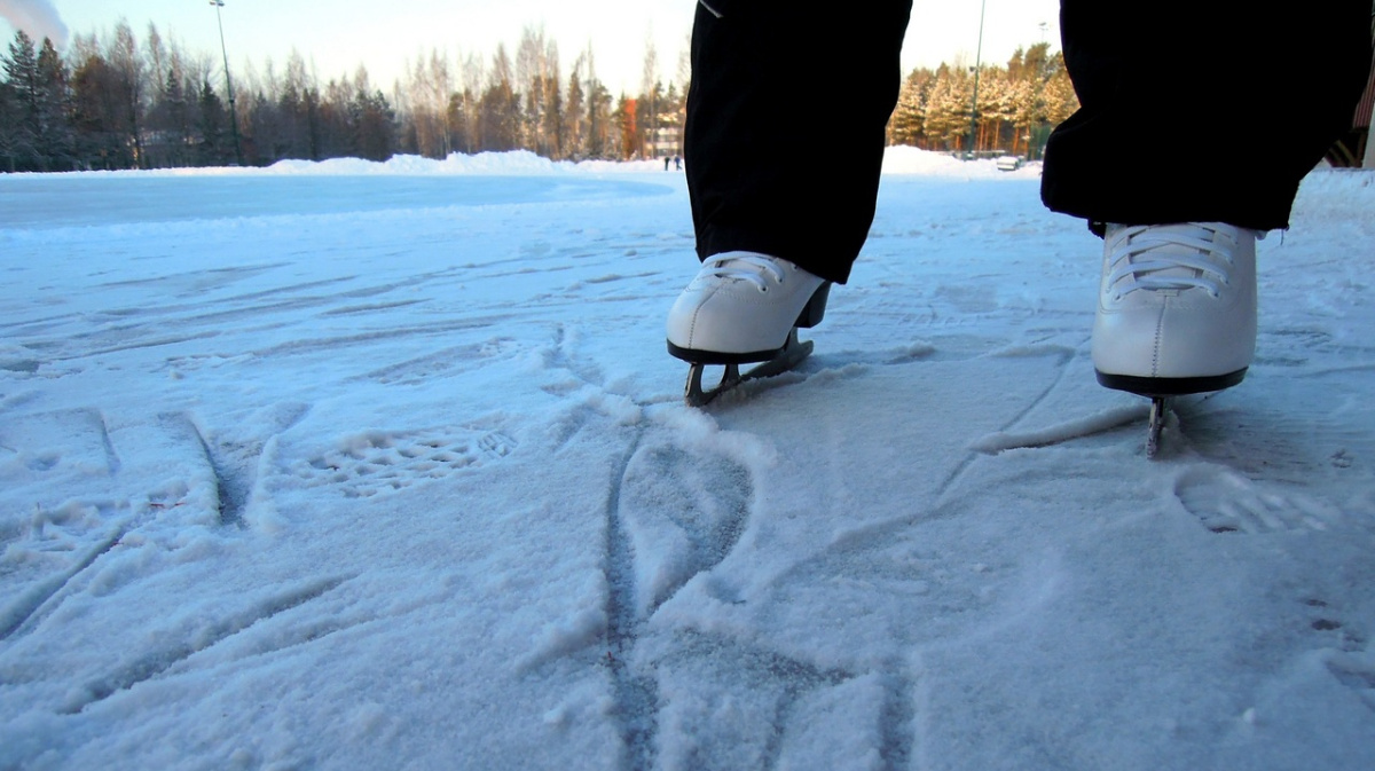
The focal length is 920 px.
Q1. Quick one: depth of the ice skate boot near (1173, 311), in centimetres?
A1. ~54.4 centimetres

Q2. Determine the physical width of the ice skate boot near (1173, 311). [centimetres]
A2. ~9.6 centimetres

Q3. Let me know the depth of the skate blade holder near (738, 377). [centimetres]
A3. ~71.9 centimetres

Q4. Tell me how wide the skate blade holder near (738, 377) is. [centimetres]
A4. ~1.7 centimetres

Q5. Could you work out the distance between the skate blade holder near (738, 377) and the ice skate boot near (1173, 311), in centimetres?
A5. ~30.5 centimetres

